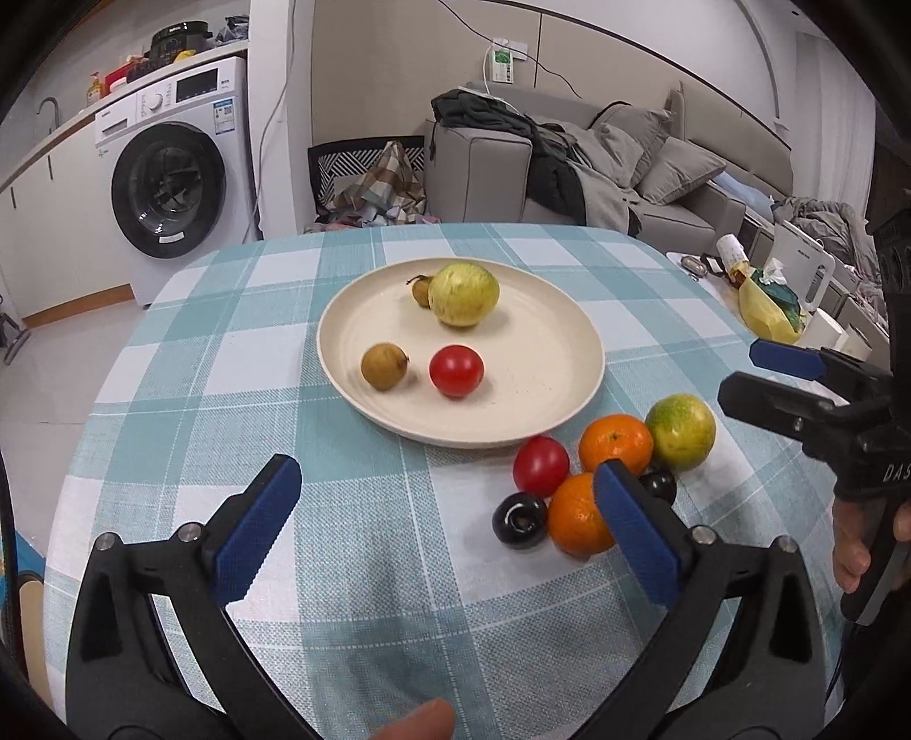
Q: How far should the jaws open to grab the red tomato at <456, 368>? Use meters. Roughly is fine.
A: approximately 0.03 meters
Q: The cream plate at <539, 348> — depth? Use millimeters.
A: approximately 257 millimeters
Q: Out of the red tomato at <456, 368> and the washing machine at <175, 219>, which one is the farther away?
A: the washing machine
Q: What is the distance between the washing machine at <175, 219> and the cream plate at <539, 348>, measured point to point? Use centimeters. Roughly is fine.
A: approximately 124 centimeters
